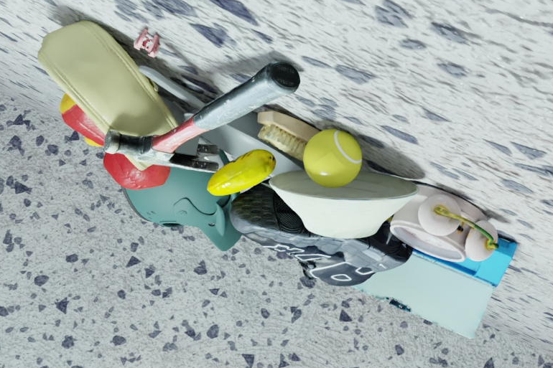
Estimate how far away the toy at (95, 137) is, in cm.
109.8
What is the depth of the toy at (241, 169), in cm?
81.9
